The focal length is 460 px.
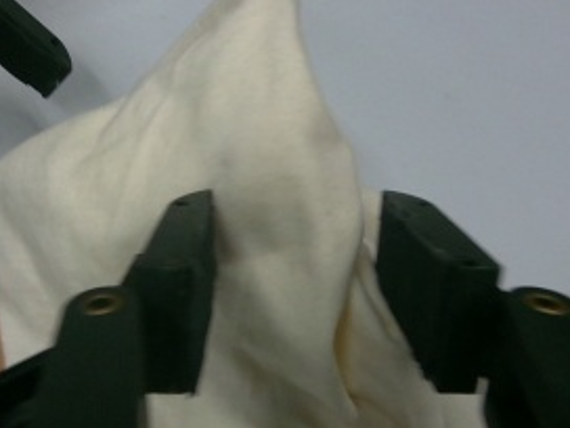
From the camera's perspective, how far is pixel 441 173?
0.661ft

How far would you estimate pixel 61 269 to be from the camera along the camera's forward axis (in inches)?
4.98

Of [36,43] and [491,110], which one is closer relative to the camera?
[36,43]

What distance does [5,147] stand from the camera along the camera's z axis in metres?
0.183

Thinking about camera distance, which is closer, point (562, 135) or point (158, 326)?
point (158, 326)

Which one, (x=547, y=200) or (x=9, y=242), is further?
(x=547, y=200)

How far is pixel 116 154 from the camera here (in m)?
0.131

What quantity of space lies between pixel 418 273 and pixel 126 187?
0.264ft

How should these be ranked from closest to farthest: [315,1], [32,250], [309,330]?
[309,330]
[32,250]
[315,1]

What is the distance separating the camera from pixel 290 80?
0.128 m

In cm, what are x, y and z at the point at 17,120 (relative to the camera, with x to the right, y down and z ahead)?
(-11.7, -4.1, 19.0)

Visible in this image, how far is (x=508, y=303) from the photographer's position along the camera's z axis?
7.0 centimetres

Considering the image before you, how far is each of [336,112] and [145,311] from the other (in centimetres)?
16.2

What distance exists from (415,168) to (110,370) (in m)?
0.170

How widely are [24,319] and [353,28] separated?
209mm

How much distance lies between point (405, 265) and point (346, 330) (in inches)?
1.34

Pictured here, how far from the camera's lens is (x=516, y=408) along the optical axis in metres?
0.065

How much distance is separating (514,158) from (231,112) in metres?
0.147

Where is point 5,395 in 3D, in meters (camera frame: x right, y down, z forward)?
(-0.038, 0.024, 0.059)

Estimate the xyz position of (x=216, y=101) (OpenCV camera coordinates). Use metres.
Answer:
(-0.019, -0.031, 0.125)

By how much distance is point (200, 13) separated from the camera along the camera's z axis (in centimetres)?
24.0

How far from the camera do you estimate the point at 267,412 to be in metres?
0.115

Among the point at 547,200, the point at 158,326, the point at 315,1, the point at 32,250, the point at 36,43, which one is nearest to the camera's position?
the point at 158,326
